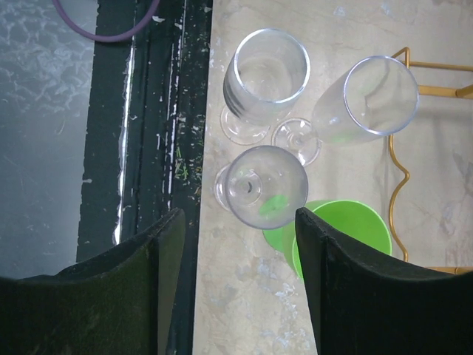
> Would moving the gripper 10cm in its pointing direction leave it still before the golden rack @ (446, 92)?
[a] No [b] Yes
b
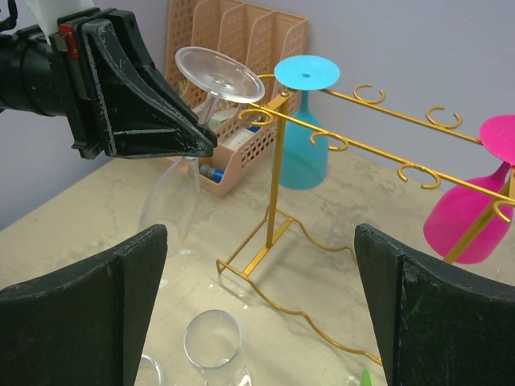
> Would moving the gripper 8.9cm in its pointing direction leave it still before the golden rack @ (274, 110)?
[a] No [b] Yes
b
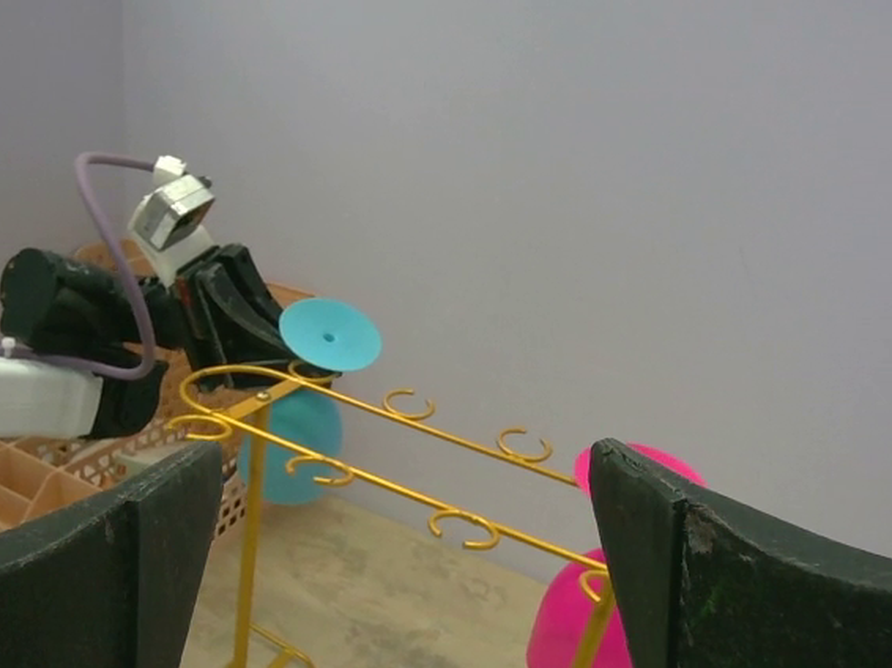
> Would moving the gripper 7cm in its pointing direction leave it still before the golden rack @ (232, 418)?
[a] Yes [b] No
a
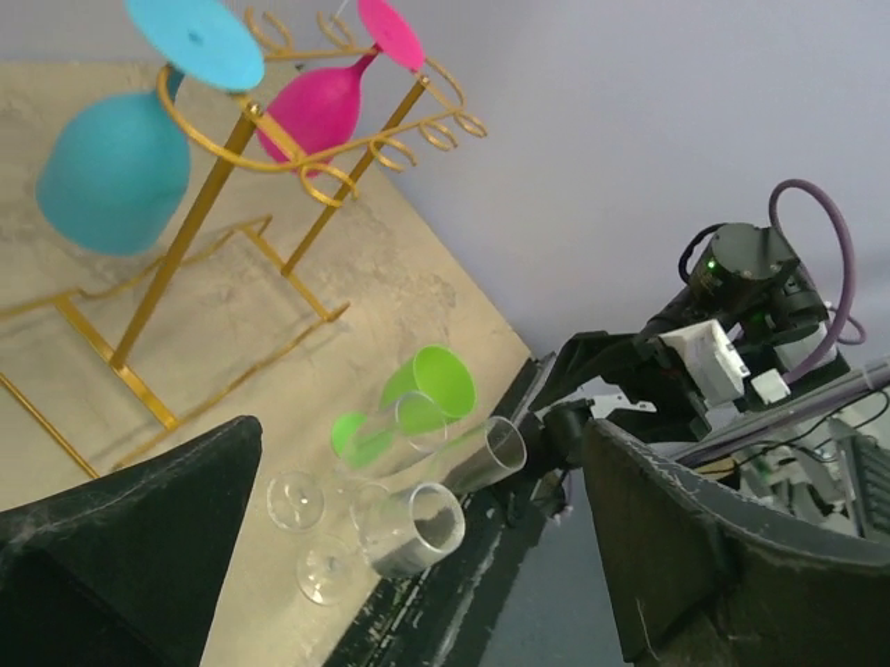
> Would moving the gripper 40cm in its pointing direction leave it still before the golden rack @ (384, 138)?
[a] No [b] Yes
a
